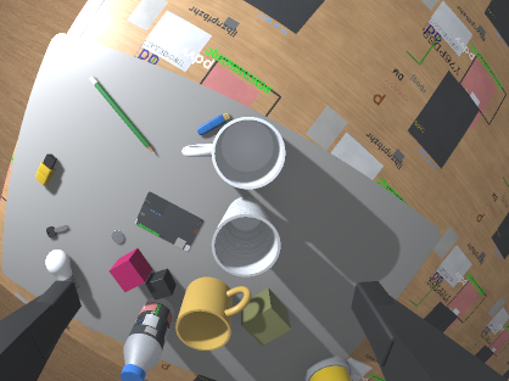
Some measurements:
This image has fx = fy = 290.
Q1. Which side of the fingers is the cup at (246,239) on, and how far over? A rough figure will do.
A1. Lining my fingers up with the cup at (246,239) takes a sideways move of 0.02 m to the right.

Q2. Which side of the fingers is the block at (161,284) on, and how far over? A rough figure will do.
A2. Lining my fingers up with the block at (161,284) takes a sideways move of 0.10 m to the left.

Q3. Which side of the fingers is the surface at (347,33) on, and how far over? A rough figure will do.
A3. Lining my fingers up with the surface at (347,33) takes a sideways move of 0.15 m to the right.

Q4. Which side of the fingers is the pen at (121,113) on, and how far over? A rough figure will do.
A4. Lining my fingers up with the pen at (121,113) takes a sideways move of 0.14 m to the left.

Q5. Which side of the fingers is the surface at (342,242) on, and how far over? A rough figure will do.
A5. Lining my fingers up with the surface at (342,242) takes a sideways move of 0.16 m to the right.

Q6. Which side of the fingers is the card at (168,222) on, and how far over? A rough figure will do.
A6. Lining my fingers up with the card at (168,222) takes a sideways move of 0.09 m to the left.

